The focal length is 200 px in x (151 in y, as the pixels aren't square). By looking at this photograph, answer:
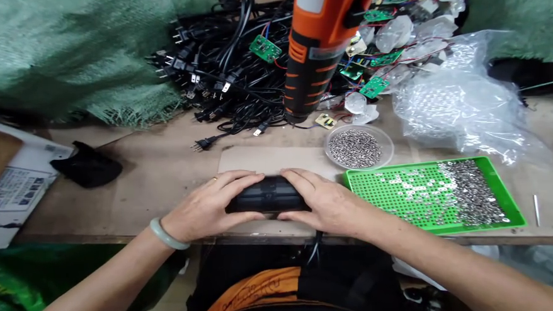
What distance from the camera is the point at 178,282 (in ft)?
2.553

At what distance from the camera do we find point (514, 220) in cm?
32.1

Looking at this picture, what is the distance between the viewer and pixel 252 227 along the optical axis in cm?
35.0

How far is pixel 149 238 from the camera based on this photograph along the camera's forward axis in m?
0.261

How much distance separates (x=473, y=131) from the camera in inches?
12.43

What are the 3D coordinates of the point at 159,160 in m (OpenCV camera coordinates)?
(-0.241, 0.013, 0.412)

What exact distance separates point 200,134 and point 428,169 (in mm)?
455

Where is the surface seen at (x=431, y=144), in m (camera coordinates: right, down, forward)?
(0.279, -0.026, 0.357)

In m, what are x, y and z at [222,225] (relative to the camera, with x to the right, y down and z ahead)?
(-0.076, 0.131, 0.283)

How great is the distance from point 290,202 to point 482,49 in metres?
0.506

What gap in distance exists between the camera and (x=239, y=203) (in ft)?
0.971

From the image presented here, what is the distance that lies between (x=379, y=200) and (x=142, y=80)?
0.509m

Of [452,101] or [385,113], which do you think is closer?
[452,101]

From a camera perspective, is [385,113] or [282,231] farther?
[385,113]

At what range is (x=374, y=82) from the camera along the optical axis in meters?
0.336

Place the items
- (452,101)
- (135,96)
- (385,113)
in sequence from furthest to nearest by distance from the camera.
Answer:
(385,113) > (135,96) > (452,101)

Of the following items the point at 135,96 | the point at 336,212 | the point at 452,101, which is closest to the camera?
the point at 336,212

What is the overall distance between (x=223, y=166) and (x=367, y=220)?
275 mm

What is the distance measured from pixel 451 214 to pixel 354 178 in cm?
17.7

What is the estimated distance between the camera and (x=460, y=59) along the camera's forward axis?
0.360 m

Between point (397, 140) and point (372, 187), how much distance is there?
5.66 inches

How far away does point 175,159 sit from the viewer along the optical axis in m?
0.410

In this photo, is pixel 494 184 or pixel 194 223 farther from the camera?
pixel 494 184
